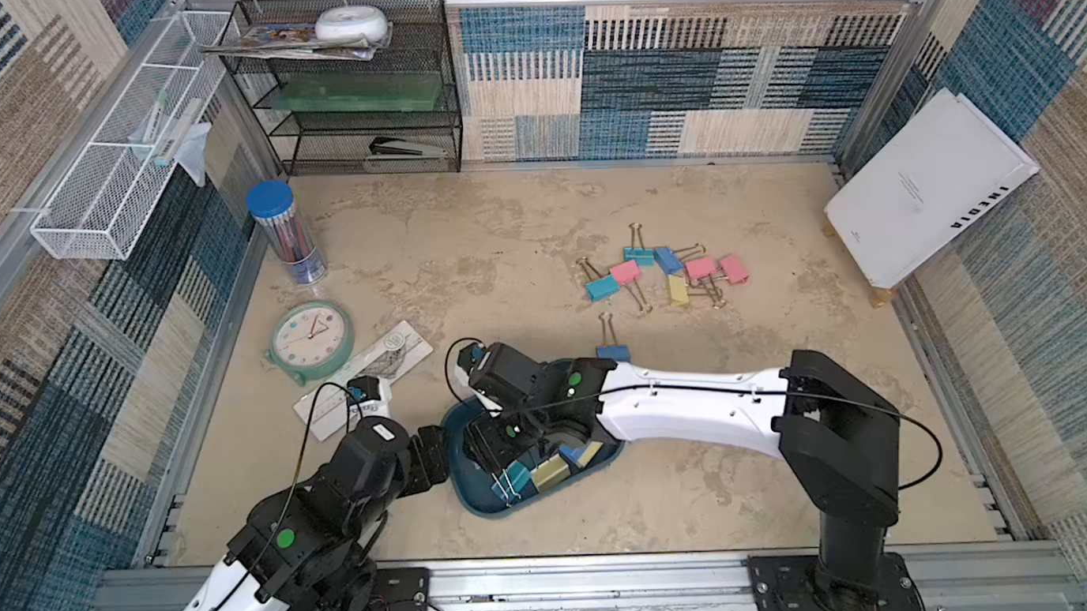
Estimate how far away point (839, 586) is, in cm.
65.1
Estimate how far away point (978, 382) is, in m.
0.914
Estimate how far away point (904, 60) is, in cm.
105.8
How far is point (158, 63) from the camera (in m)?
0.847
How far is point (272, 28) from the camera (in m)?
0.956
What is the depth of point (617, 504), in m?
0.830
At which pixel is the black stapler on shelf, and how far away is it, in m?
(381, 145), 1.123 m
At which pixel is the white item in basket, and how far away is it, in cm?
(190, 154), 79.1 cm
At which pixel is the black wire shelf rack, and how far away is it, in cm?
(349, 83), 108.5 cm
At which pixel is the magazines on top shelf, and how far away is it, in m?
(335, 35), 0.885 m
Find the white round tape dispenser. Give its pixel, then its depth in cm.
(344, 23), 91.4 cm
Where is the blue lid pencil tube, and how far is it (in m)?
(272, 204), 0.914 m
